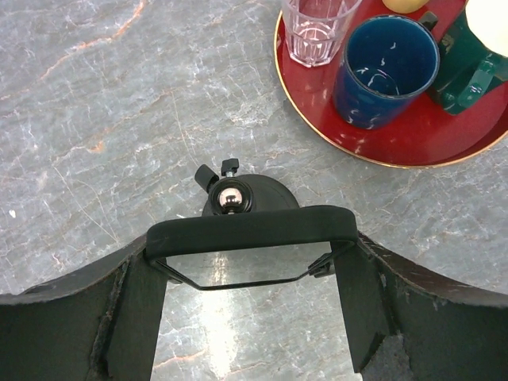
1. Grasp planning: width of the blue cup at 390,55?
~0.090m
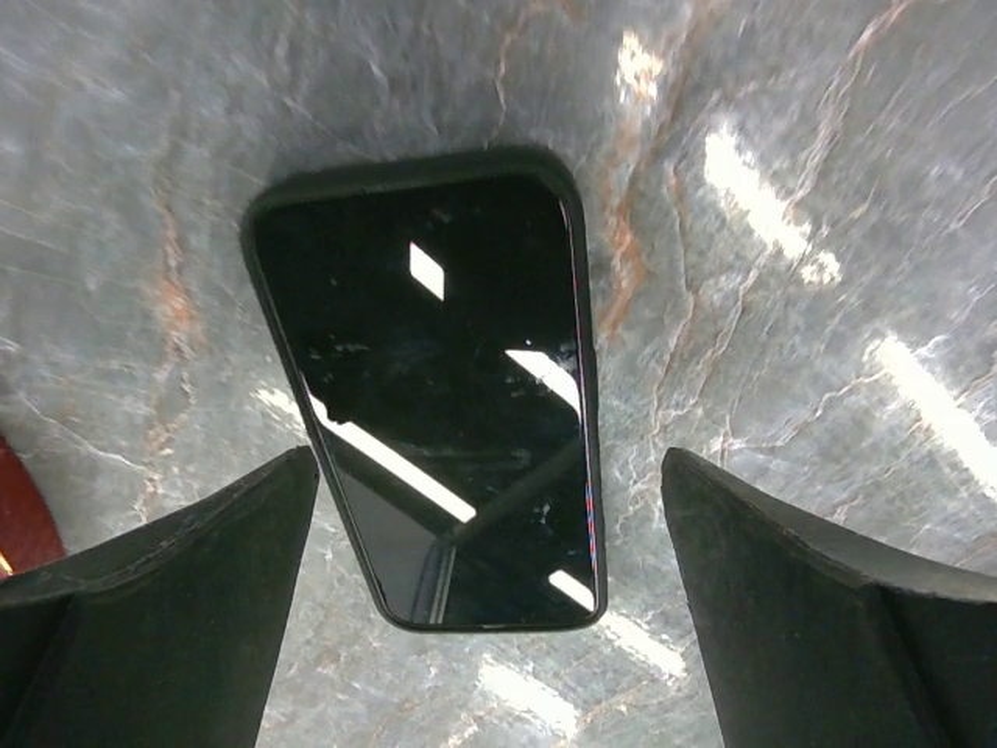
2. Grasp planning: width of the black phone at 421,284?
~0.077m
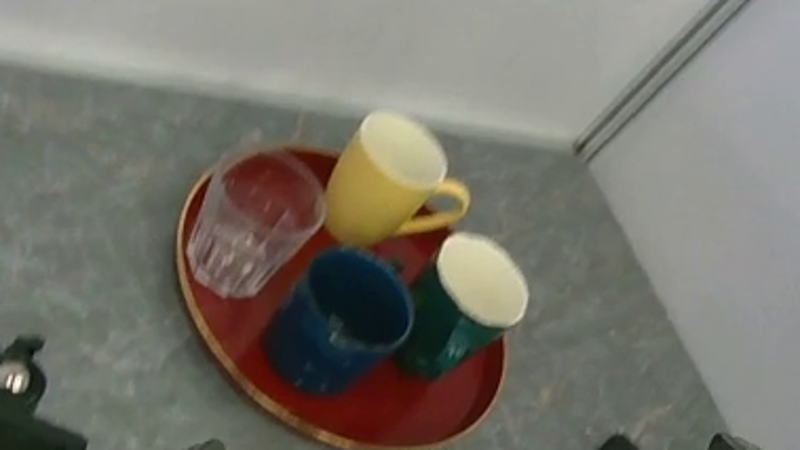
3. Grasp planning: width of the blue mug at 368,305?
~0.079m
